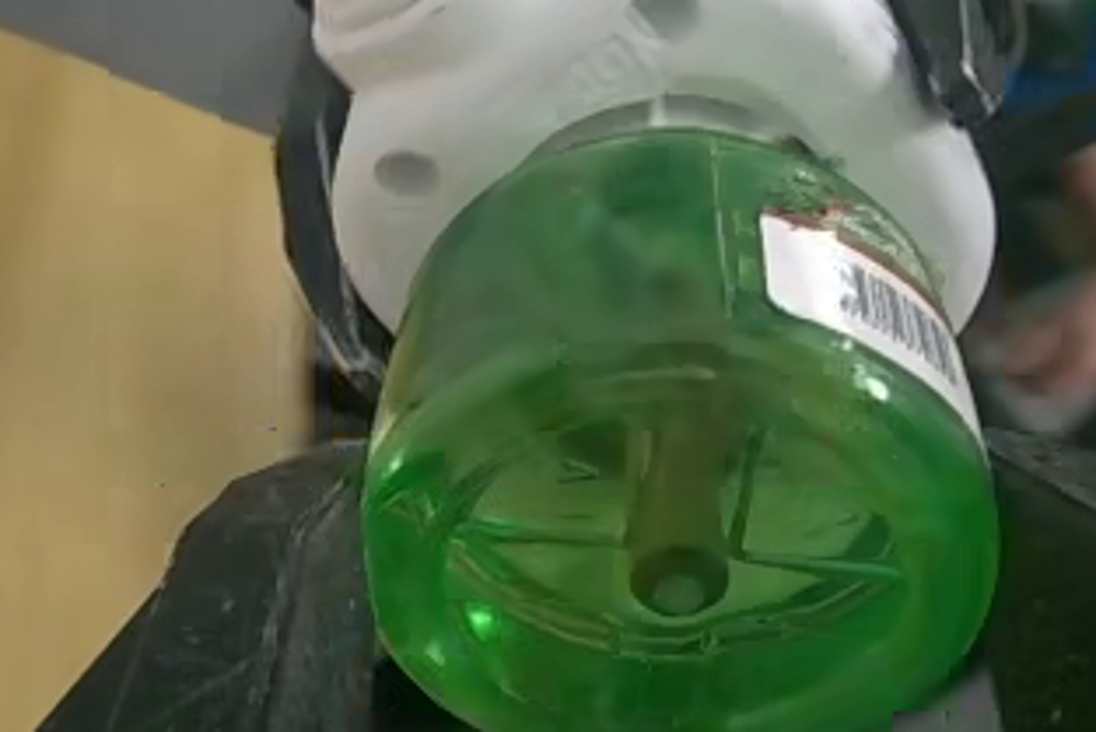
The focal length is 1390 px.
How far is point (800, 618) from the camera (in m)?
0.093
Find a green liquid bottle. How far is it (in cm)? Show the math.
Position in the image: (684, 534)
Edges: (372, 451), (982, 451)
Apparent size = 982 - 372 = 610 px
True size ≈ 3.9 cm
Depth = focal length * true size / apparent size = 1390 * 3.9 / 610 = 8.9 cm
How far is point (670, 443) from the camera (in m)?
0.086
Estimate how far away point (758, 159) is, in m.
0.100
